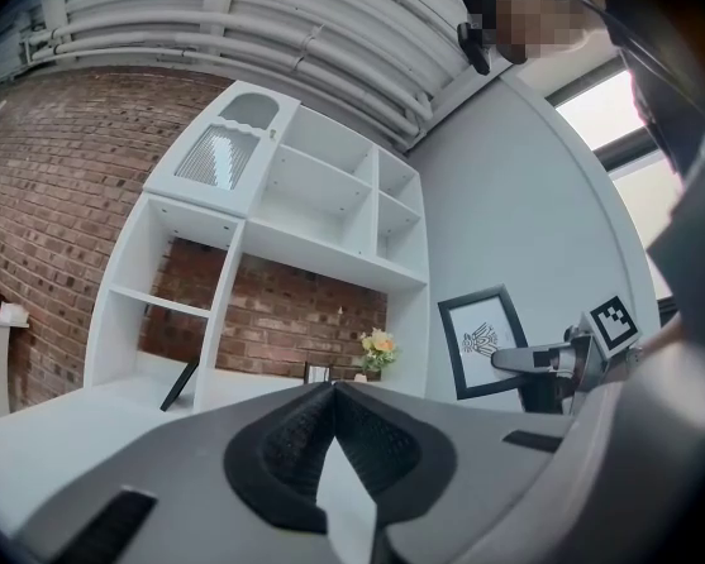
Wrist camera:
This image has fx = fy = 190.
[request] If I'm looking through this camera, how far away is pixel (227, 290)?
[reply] About 43.7 cm from the camera.
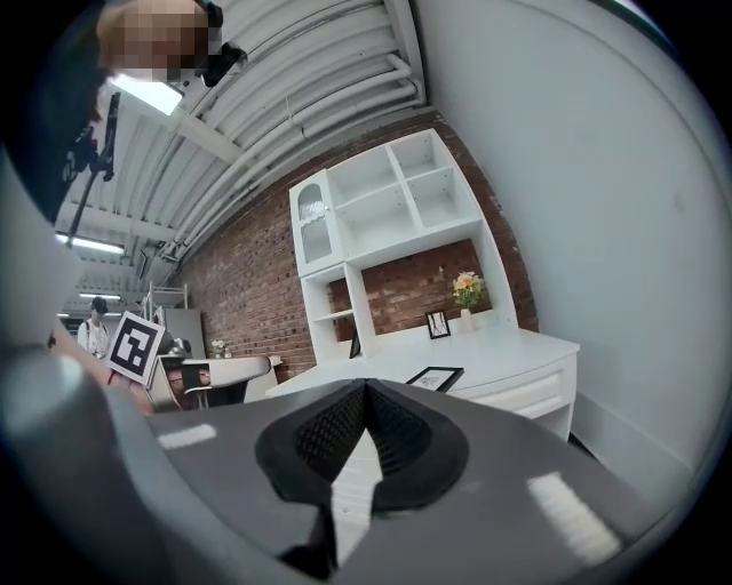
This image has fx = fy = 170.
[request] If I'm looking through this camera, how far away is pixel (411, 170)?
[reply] About 99.5 cm from the camera.
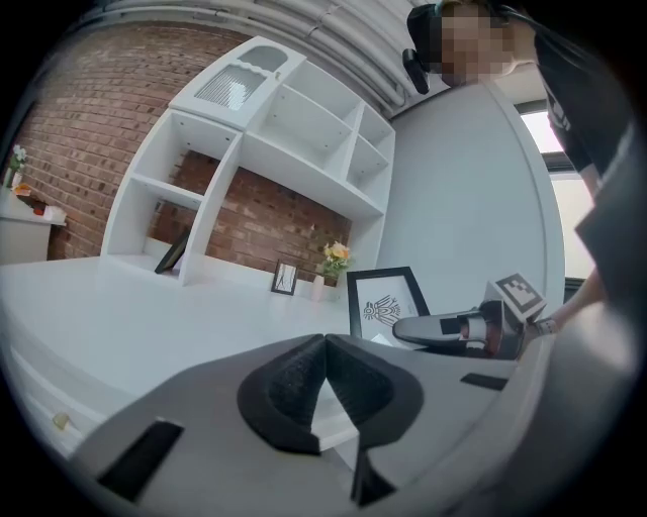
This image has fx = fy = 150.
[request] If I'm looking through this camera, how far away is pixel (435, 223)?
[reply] About 76.7 cm from the camera.
